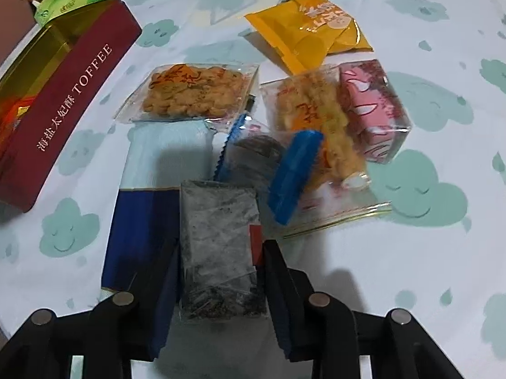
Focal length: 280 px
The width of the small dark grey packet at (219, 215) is 0.025 m.
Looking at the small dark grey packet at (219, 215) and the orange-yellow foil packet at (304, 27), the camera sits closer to the small dark grey packet.
